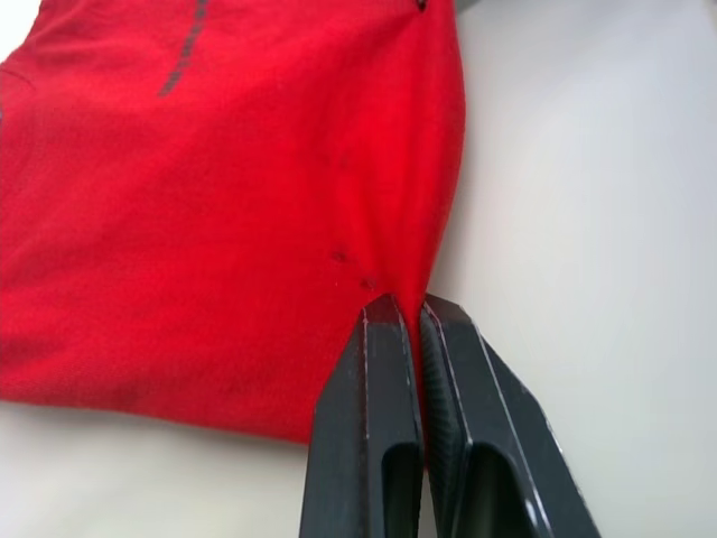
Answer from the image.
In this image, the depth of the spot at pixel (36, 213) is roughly 6 in.
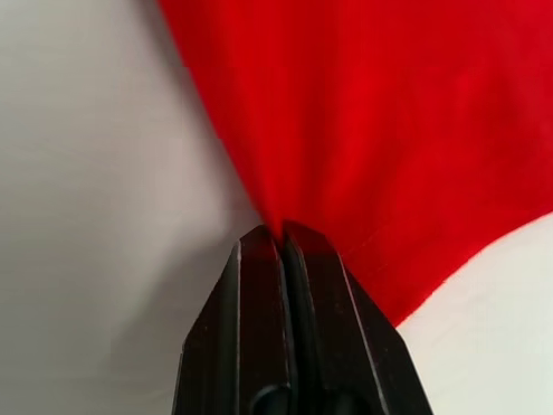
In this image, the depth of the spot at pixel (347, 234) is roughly 4 in.
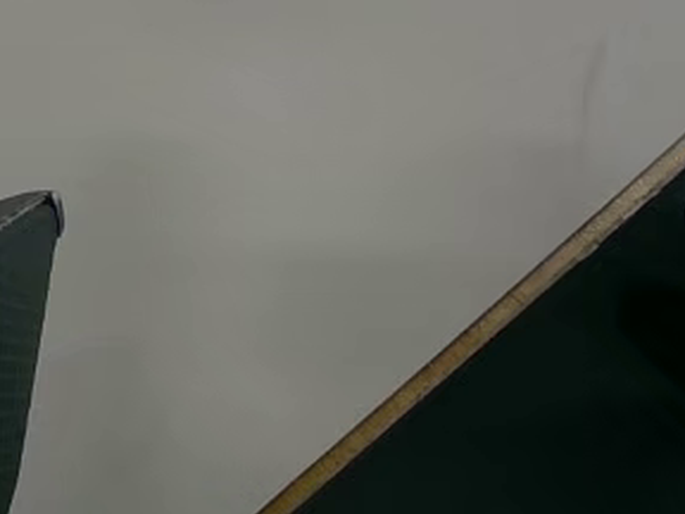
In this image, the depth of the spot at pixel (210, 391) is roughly 5 in.
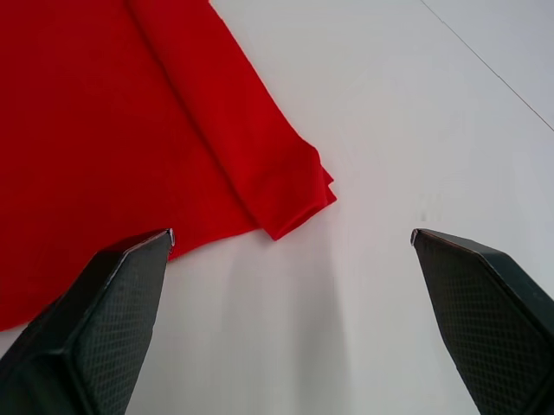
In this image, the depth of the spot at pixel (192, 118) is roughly 6 in.
